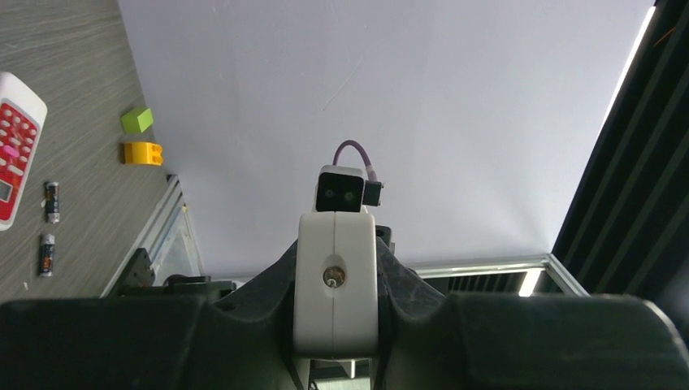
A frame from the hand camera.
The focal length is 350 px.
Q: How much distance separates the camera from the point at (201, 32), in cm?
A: Depth: 57.1 cm.
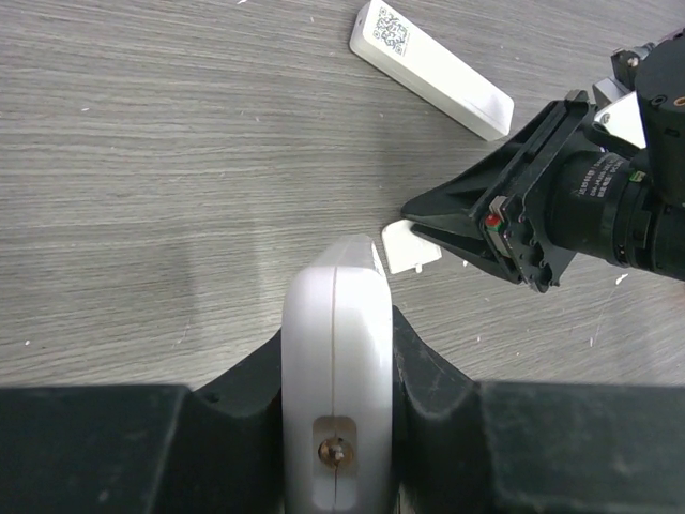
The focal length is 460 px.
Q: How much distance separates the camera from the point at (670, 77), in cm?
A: Depth: 15.8 cm.
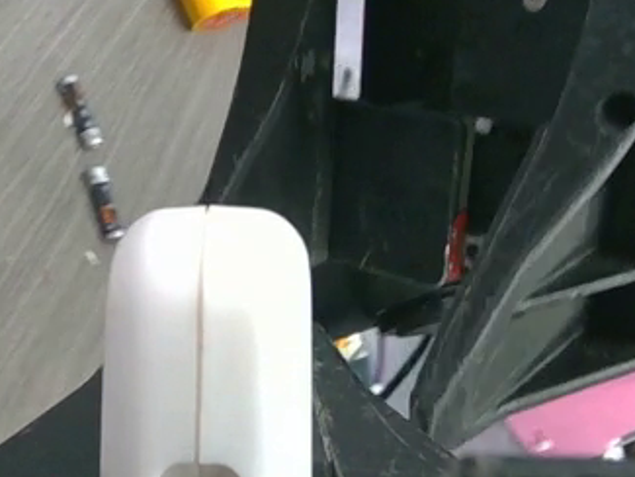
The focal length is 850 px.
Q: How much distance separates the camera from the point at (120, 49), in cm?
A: Depth: 52.6 cm.
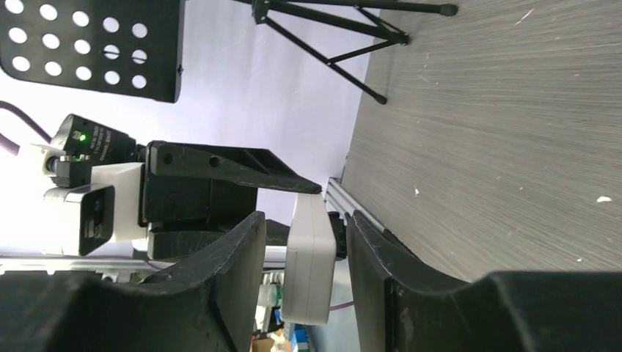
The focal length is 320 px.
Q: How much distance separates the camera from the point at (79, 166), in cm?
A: Depth: 19.9 cm.
